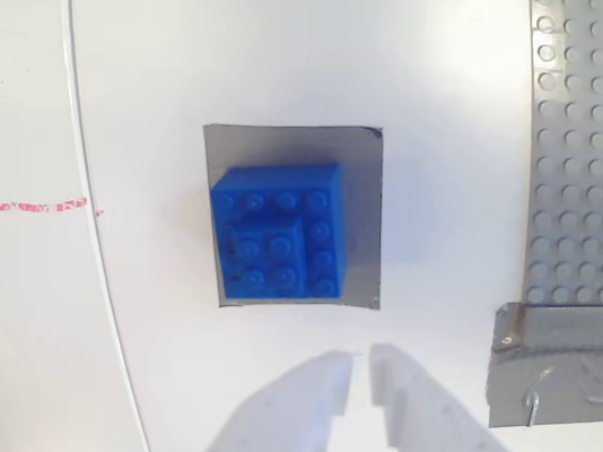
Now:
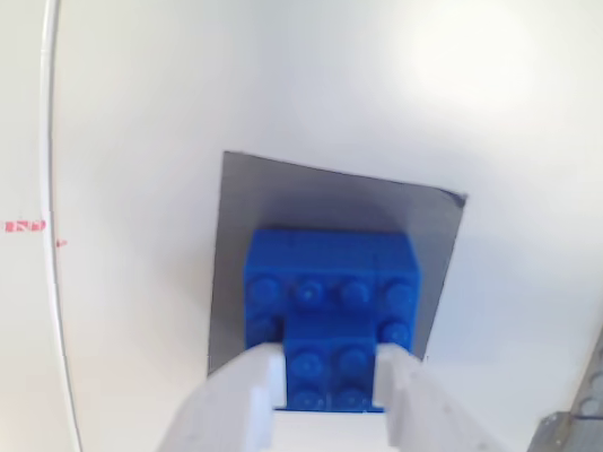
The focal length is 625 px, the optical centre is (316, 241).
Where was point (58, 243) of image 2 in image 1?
[97, 213]
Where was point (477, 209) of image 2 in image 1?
[393, 137]
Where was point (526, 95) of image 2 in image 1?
[412, 44]
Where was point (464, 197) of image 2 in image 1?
[380, 129]
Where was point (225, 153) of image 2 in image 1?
[204, 126]
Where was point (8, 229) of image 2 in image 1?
[59, 210]
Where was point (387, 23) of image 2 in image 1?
[298, 13]
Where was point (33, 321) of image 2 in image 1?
[85, 279]
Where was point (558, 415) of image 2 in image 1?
[509, 305]
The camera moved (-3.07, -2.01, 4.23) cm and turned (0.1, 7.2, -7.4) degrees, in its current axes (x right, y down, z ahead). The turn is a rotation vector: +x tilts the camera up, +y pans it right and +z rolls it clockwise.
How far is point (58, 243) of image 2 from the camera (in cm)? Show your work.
Match in image 1: (97, 213)
Lens distortion: too large to triangulate
Depth ≈ 13.8 cm
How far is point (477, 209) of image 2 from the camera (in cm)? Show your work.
Match in image 1: (393, 137)
Lens distortion: small
With the camera's turn undone = (393, 137) rotated by (-0.1, -7.2, 7.4) degrees = (327, 145)
Disparity in x = 327 − 477 = -150 px
Pixels from centre = 327 − 316 = 11 px
Depth = (focal length × move right − pixels from centre × move ahead) / disparity = (625 × (-3.07) − 11 × 4.23) / (-150) = (-1918.75 − 46.53) / (-150) = -1965.28 / (-150) = 13.1 cm
